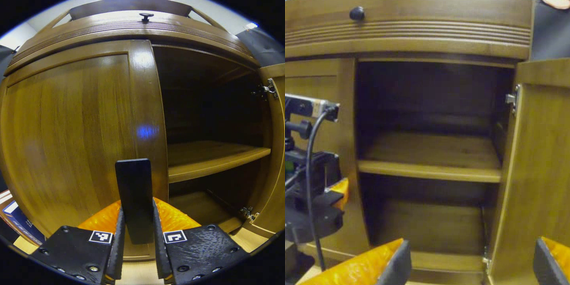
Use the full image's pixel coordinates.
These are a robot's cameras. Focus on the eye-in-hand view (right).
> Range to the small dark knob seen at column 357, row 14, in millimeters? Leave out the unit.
354
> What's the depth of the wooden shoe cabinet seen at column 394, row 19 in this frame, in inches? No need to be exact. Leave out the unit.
14
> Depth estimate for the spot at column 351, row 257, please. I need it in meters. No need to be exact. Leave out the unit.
0.54
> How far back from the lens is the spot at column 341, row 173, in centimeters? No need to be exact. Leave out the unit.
46
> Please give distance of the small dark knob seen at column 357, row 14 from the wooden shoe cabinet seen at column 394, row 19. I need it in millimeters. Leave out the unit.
67
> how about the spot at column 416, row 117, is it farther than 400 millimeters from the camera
yes
